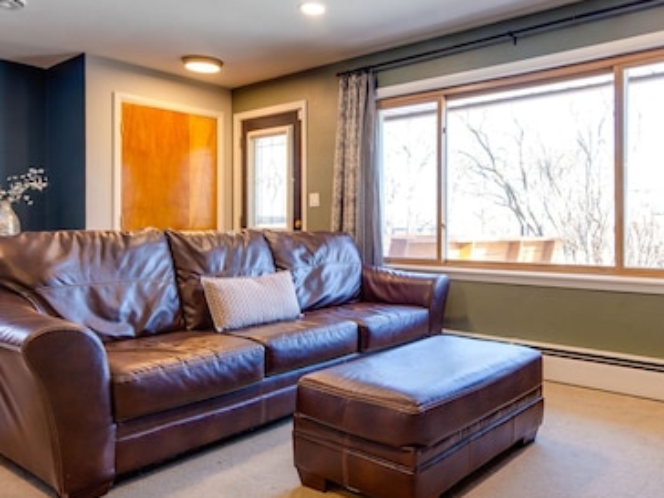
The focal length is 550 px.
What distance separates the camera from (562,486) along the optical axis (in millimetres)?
2010

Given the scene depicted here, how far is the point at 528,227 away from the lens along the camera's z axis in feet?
12.0

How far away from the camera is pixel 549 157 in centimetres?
354

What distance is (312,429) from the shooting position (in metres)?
2.09

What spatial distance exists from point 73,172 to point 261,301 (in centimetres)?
262

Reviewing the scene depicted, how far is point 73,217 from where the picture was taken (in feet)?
16.0

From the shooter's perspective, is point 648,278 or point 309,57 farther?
point 309,57

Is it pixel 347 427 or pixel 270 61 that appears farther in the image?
pixel 270 61

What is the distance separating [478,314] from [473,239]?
56 centimetres

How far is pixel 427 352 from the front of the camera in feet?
7.72

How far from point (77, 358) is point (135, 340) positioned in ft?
2.45

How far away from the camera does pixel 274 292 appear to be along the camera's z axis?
3.25m

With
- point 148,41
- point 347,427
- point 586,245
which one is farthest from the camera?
point 148,41

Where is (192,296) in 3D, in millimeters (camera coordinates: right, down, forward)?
(-743, 258, 3151)

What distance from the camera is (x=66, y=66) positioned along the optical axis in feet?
16.5

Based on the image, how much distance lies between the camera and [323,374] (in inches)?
84.2

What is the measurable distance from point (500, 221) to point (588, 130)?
867 millimetres

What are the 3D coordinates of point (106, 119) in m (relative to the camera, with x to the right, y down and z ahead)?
(-1.83, -1.08, 4.83)

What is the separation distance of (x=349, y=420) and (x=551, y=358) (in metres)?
1.99

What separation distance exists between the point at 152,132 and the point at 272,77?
1.20 m

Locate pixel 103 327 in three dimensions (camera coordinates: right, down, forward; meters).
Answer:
(-1.08, 0.38, 2.84)

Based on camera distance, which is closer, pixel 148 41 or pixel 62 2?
pixel 62 2

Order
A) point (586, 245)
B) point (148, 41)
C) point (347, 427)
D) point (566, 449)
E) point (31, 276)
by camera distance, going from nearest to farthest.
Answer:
point (347, 427) → point (566, 449) → point (31, 276) → point (586, 245) → point (148, 41)
